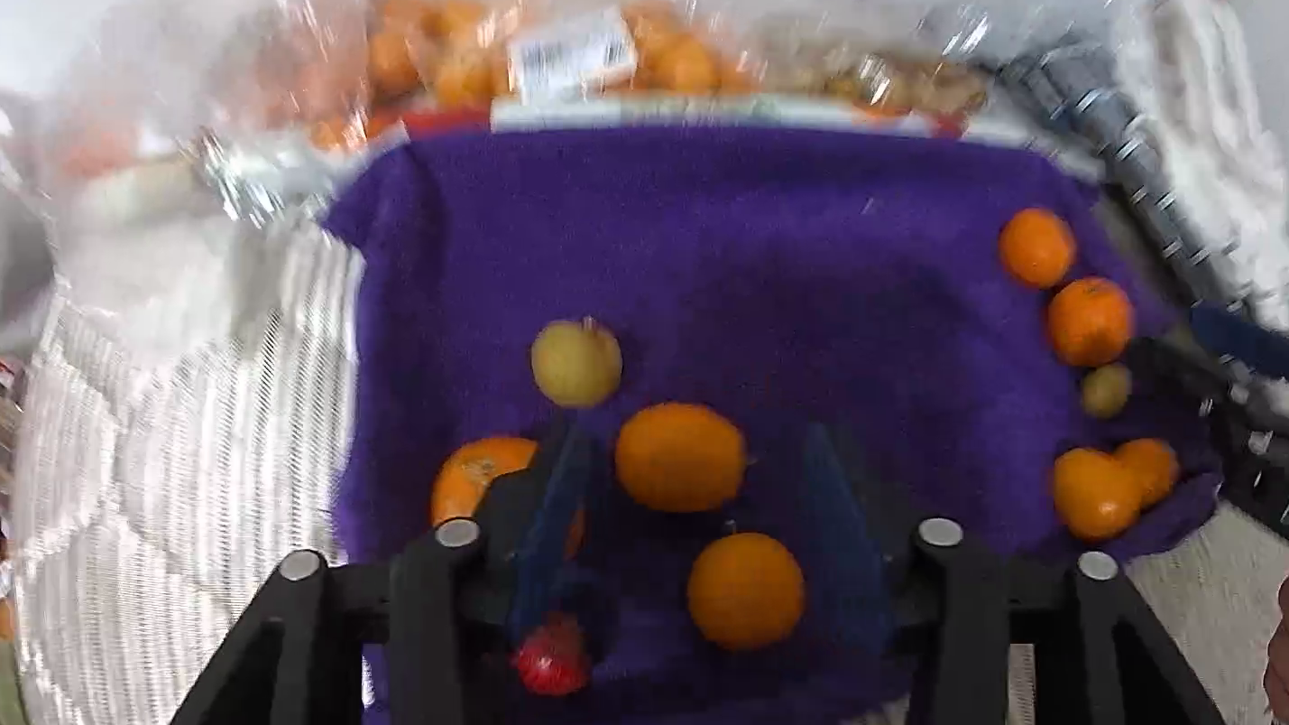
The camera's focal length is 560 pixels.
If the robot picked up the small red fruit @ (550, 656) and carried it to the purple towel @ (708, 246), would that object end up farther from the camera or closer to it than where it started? Farther.
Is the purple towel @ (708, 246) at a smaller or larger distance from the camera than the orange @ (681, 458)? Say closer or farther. Farther.
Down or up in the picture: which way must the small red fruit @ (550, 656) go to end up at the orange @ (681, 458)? Up.
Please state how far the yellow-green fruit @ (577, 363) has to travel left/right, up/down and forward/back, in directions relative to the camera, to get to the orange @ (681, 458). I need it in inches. 1 inch to the right, 1 inch down, 0 inches back.
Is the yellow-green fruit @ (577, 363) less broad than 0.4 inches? Nope.
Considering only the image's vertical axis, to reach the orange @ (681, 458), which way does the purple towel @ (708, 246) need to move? Down.
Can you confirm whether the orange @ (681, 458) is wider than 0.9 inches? Yep.
